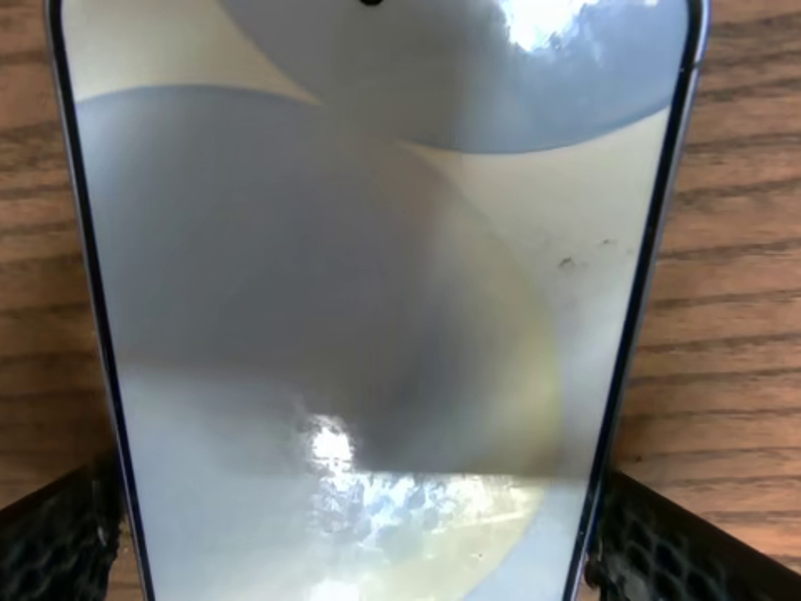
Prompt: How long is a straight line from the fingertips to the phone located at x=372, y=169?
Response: 0.057m in a straight line.

